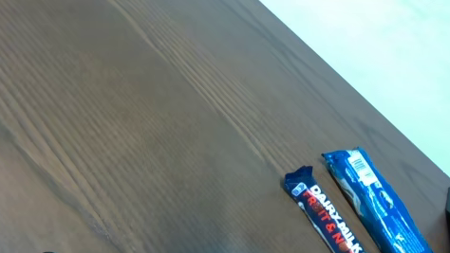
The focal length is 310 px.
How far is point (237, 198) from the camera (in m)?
0.289
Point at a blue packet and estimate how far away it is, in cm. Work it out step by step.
Position in the image: (376, 203)
Endpoints: (368, 231), (405, 208)
Span in the image = sqrt((405 - 368)^2 + (231 - 208)^2) = 44 px
True span ≈ 4.7 cm
Depth = focal length * true span / span in the image = 310 * 4.7 / 44 = 33.1 cm
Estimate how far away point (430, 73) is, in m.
0.505
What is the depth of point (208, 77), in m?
0.379
